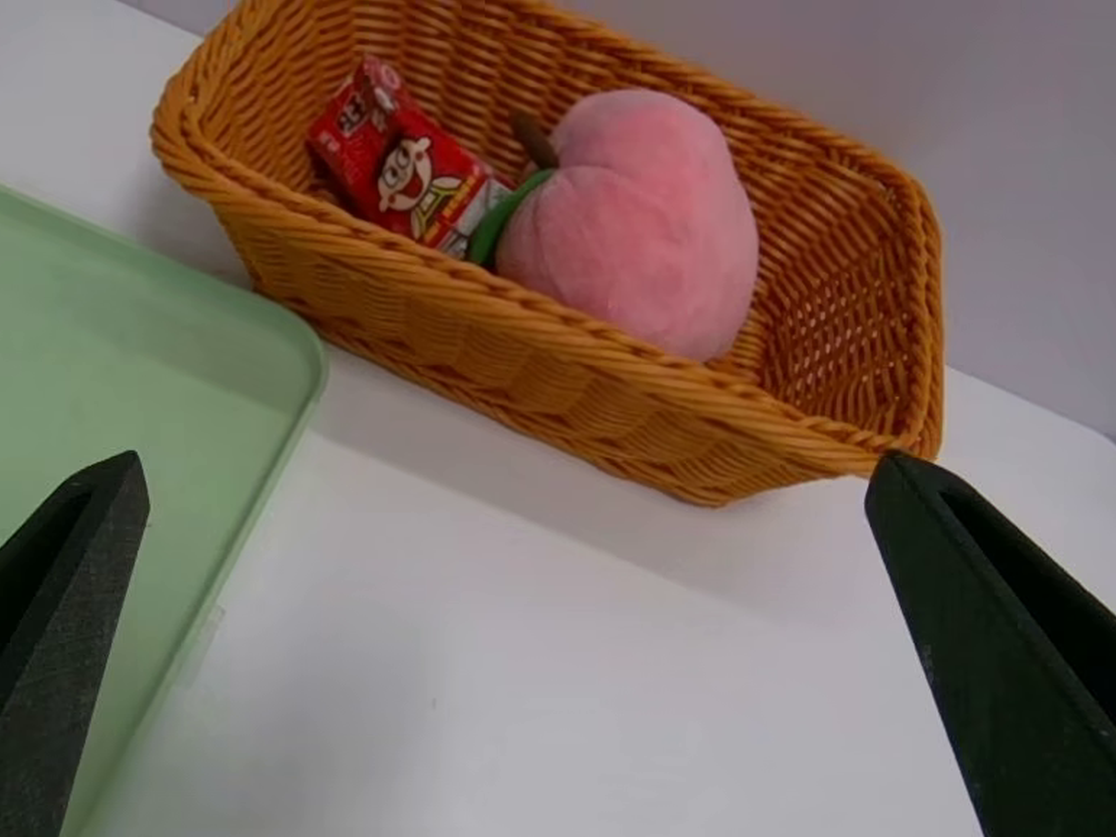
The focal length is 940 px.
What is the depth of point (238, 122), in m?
0.351
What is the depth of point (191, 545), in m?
0.323
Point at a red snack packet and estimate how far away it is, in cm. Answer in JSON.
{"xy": [419, 184], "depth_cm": 37.3}
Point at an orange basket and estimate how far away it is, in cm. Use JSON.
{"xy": [843, 228], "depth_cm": 42.5}
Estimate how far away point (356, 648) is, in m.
0.320
